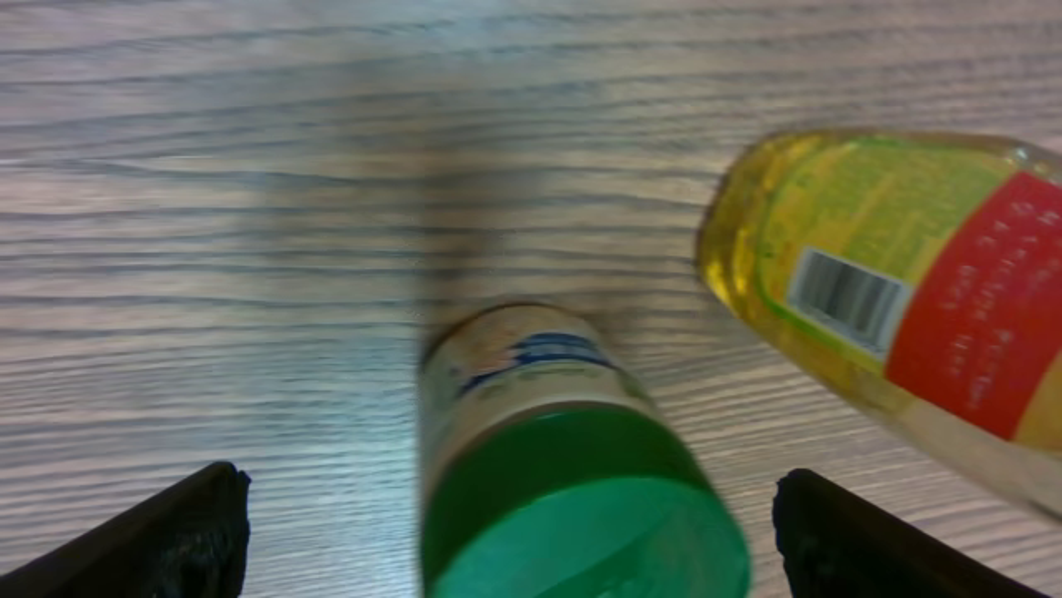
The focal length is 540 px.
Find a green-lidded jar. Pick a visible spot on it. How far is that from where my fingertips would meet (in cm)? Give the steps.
Where the fingertips would meet: pixel (525, 494), depth ~ 9.5 cm
Green-lidded jar: pixel (576, 512), depth ~ 9.2 cm
Ahead = object depth - fingertip depth = 9.2 - 9.5 = -0.3 cm
Right of the fingertips ~ 0.9 cm
Down from the fingertips ~ 0.2 cm
Total distance = sqrt(ahead**2 + right**2 + down**2) = sqrt((-0.3)**2 + 0.9**2 + 0.2**2) = 1.0 cm
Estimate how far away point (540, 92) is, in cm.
14.8
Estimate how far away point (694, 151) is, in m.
0.162
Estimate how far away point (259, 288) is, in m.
0.151
